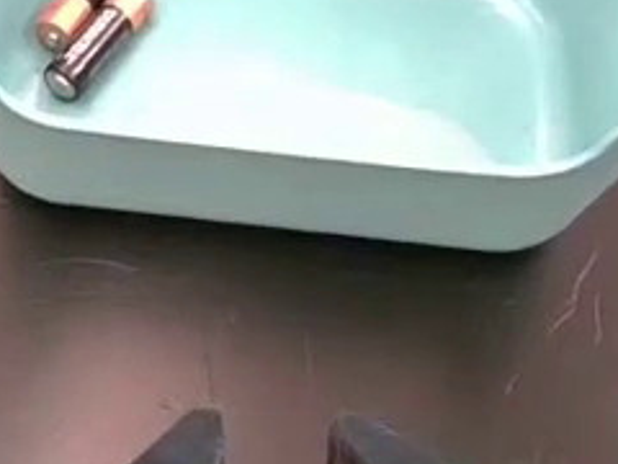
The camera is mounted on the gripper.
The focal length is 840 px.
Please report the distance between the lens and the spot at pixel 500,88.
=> about 28.9 centimetres
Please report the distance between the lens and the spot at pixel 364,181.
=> about 20.8 centimetres
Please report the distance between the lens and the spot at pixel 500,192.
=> about 21.0 centimetres
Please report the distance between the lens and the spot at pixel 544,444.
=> about 22.1 centimetres
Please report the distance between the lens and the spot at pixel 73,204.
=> about 23.4 centimetres
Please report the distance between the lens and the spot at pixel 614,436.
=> about 22.3 centimetres
